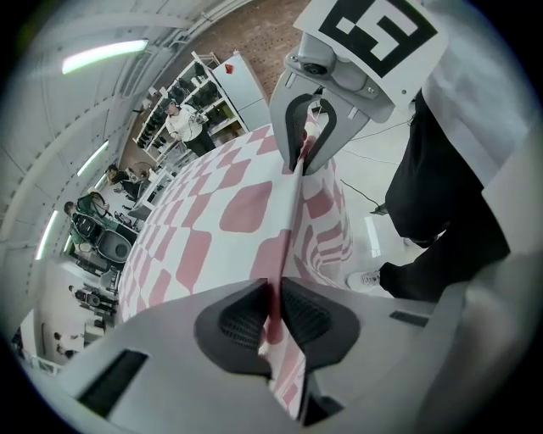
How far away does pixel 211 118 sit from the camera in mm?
2004

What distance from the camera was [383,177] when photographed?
0.963 metres

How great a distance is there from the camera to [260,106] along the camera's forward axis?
1.791 meters

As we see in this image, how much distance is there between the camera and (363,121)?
0.090 metres

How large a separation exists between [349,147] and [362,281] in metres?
1.528

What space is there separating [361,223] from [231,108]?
8.455 feet

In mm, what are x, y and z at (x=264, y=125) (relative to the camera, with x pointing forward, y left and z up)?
(2077, 128, 1682)

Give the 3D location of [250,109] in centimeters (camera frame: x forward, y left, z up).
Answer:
(183.9, 35.7, 184.9)

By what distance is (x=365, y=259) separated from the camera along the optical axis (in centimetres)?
75.0

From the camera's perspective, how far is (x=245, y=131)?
2200 mm

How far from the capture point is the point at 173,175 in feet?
5.371

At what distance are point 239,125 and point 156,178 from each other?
1.853 meters

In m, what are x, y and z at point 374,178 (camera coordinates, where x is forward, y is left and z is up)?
(1.012, -0.999, 0.359)

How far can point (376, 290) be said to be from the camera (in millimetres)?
592

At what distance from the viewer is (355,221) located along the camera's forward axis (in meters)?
0.923
